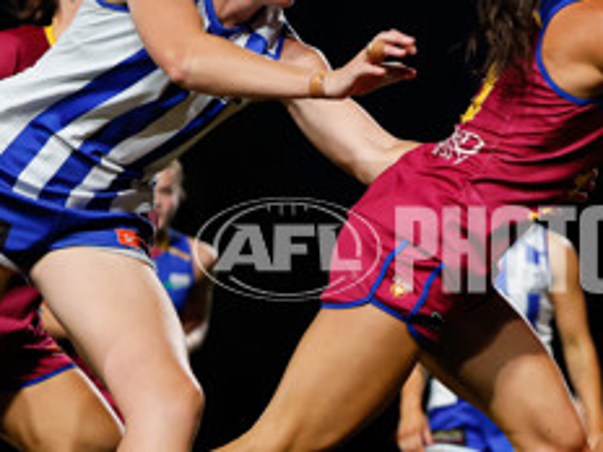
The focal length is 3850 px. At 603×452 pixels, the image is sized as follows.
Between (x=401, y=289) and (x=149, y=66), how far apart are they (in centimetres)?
106

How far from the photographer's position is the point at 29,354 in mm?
11674

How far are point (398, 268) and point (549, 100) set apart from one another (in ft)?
1.83

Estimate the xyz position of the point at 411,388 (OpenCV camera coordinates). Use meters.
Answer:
(0.51, 0.76, 17.91)

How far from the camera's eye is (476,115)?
32.0 ft

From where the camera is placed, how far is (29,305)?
38.9 ft

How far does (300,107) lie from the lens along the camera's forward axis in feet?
35.7

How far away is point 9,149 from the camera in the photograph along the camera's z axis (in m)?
10.2

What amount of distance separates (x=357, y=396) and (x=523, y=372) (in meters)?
0.64

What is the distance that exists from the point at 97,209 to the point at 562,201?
1.27 meters

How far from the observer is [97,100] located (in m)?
10.1

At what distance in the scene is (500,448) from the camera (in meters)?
18.2

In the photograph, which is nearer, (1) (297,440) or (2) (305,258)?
(1) (297,440)

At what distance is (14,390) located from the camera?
11628mm

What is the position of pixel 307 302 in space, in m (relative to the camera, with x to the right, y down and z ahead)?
(0.11, 1.30, 65.40)

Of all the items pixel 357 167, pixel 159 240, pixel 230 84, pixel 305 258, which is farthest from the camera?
pixel 305 258

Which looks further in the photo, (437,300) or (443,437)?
(443,437)

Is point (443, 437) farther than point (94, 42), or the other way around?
point (443, 437)

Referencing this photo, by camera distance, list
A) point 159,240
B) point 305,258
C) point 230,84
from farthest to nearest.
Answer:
point 305,258, point 159,240, point 230,84

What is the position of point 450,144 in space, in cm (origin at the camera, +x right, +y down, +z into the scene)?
(38, -21, 984)

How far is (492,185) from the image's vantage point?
9.62m

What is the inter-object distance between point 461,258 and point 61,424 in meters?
2.27

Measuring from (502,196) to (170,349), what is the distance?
3.31 ft
